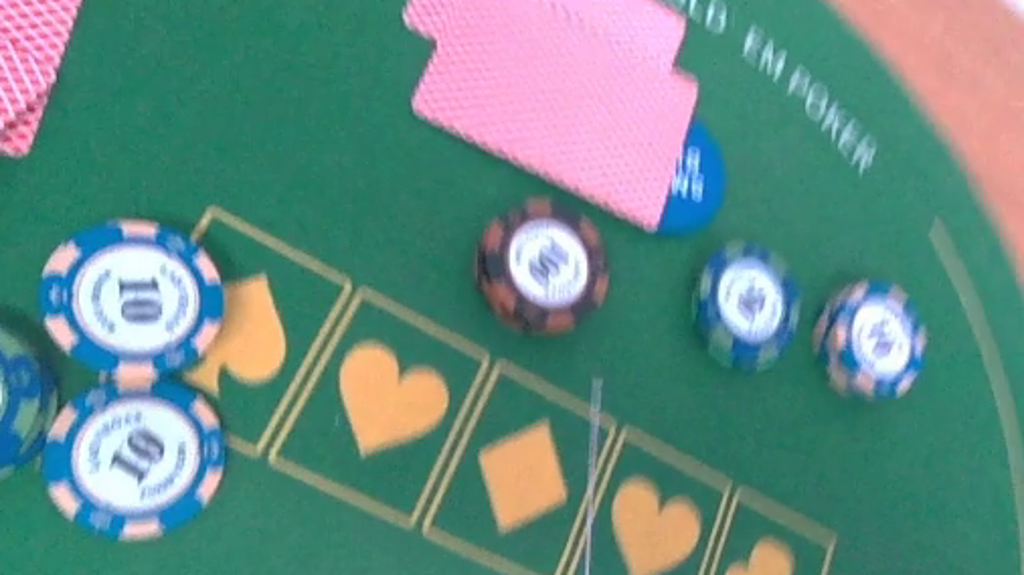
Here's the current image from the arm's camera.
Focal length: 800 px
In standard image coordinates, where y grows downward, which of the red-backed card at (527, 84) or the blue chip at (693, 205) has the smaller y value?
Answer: the red-backed card
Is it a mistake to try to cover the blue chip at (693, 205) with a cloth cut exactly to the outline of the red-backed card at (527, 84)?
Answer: no
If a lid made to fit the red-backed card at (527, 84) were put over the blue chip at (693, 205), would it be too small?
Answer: no
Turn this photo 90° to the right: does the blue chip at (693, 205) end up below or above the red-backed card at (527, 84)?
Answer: below
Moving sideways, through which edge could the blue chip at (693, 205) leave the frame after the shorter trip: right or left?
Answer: right
